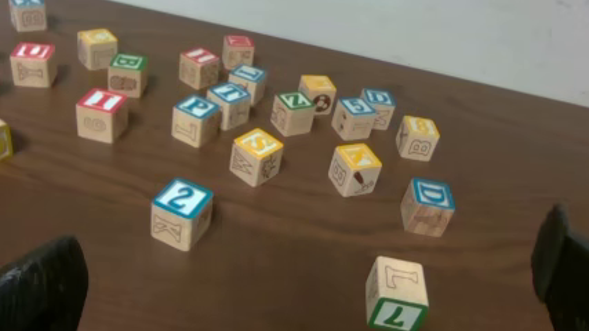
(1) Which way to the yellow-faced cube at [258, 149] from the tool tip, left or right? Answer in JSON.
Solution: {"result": "left"}
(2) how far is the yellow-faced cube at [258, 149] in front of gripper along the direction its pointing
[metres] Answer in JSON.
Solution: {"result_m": 0.233}
